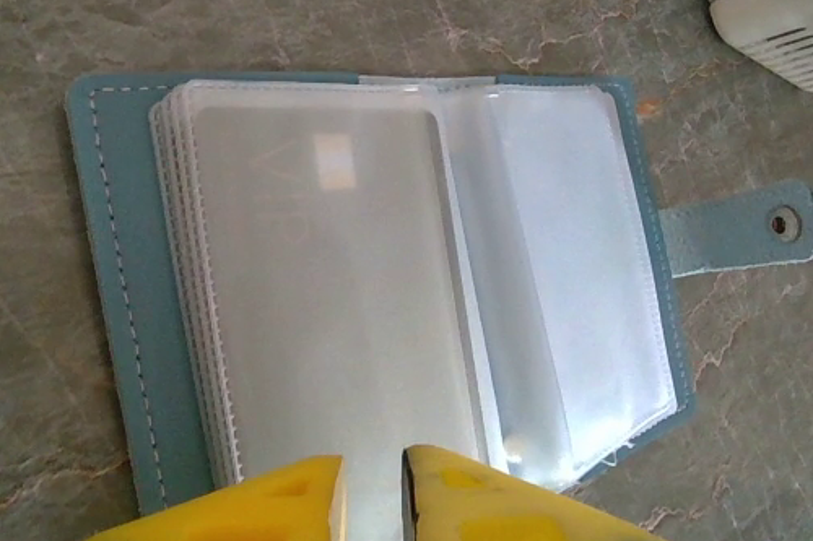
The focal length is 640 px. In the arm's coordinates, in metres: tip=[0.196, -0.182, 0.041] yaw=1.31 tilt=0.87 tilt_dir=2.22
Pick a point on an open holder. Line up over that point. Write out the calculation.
Open holder: pixel (114, 309)
Where the gripper would land: (273, 458)
Gap right in the image ≈ -0.031 m
Gap up in the image ≈ 0.026 m
Image right, in the arm's axes = (cos(yaw), sin(yaw)) = (cos(1.31), sin(1.31)) = (0.258, 0.966)
Image up, in the arm's axes = (-sin(yaw), cos(yaw)) = (-0.966, 0.258)
Move = gap right × image right + gap up × image up = -0.031 × (0.258, 0.966) + 0.026 × (-0.966, 0.258) = (-0.033, -0.023) m
Goal = tip + move = (0.196, -0.182) + (-0.033, -0.023) = (0.163, -0.205) m
Length of the move = √((-0.033)² + (-0.023)²) = 0.040 m
Lined up before moving (within 0.02 m)? 0.040 ≥ 0.02, so no
